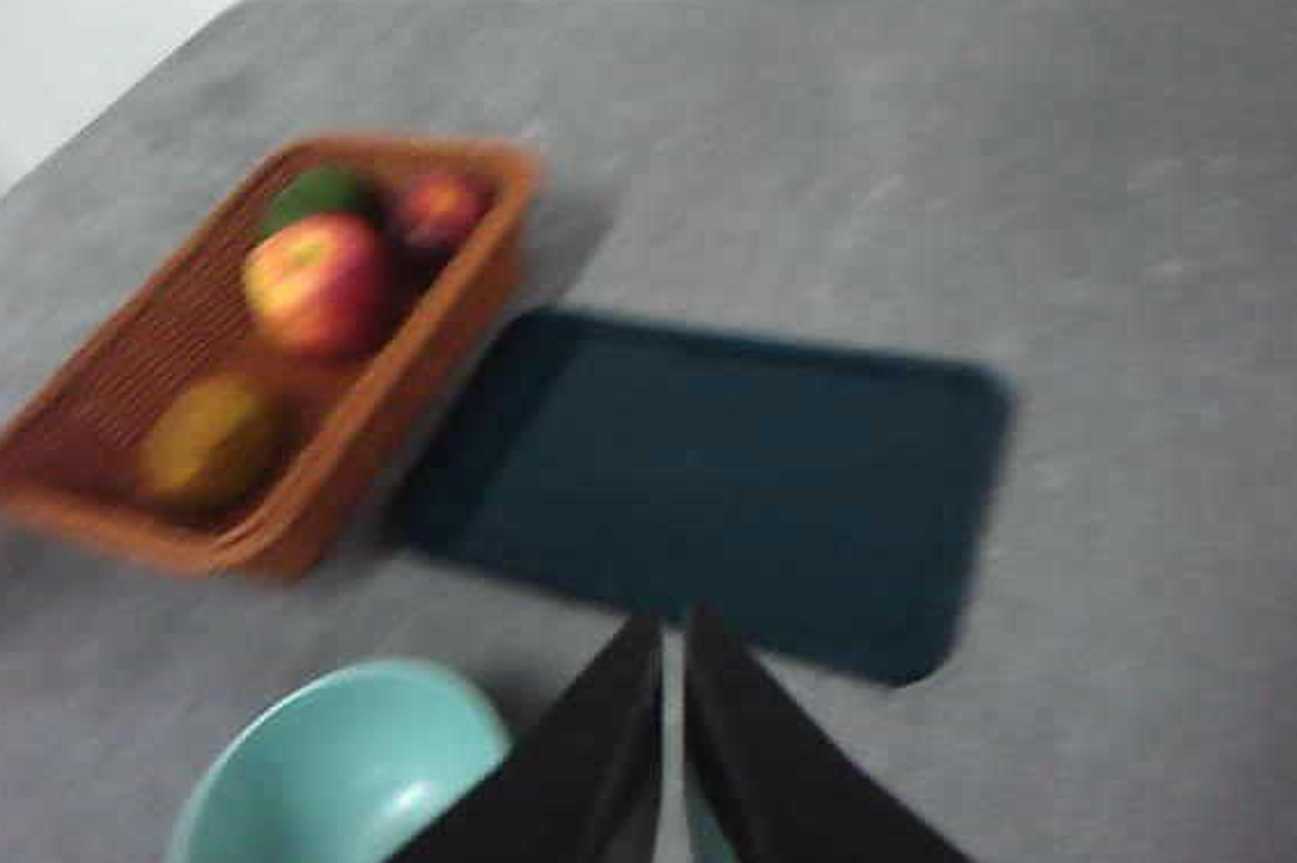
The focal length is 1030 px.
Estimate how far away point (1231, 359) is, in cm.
45.2
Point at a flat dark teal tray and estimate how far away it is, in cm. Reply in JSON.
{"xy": [717, 476], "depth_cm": 46.9}
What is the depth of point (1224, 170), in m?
0.528
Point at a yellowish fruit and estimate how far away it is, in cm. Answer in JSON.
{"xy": [207, 444], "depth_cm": 48.8}
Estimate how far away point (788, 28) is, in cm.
71.8
